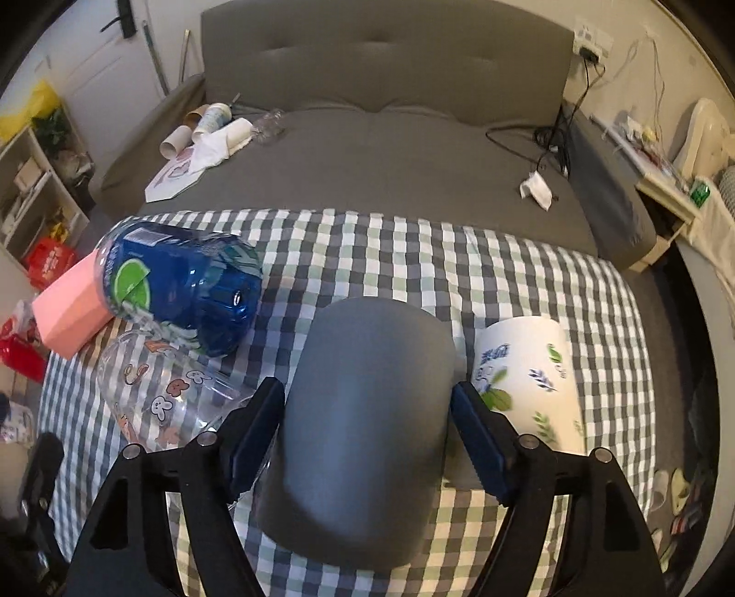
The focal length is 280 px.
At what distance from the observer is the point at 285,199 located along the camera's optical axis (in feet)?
1.626

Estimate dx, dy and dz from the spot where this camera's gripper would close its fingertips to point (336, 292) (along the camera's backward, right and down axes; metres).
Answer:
(-0.046, -0.021, -0.047)

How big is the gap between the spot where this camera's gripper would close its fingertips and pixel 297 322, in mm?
62

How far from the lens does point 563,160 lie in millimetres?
582

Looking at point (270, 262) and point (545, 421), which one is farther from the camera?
point (270, 262)

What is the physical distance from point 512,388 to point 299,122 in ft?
2.611

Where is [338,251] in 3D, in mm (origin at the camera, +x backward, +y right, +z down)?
(-189, -20, -39)

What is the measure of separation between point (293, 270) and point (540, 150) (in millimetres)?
836

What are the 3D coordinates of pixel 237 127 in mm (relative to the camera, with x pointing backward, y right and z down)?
(-569, -339, -472)

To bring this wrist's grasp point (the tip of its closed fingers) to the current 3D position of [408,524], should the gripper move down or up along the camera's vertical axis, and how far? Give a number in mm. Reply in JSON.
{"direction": "down", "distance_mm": 32}

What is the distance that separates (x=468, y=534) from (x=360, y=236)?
0.203 m

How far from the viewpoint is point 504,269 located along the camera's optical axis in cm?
18.4

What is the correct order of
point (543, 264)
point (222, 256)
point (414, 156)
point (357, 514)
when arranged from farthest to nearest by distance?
point (414, 156) → point (543, 264) → point (222, 256) → point (357, 514)

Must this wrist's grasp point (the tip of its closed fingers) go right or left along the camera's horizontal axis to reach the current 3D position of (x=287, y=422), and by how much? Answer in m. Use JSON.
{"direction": "left", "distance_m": 0.029}

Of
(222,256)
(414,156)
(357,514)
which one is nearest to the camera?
(357,514)

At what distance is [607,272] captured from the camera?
0.630 feet

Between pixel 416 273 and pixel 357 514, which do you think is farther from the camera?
pixel 416 273

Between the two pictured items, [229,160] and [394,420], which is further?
[229,160]

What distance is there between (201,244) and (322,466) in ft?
0.364

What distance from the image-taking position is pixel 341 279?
180 mm

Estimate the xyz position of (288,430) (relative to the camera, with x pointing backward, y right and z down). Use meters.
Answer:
(-0.089, -0.027, 0.042)

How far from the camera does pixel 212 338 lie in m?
0.121

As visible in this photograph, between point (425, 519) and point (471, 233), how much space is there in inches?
7.50

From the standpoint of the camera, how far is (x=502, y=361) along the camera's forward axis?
0.368 feet

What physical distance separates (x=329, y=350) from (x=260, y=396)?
1.18 inches

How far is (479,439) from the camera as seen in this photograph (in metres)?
0.079

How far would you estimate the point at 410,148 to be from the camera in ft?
1.888
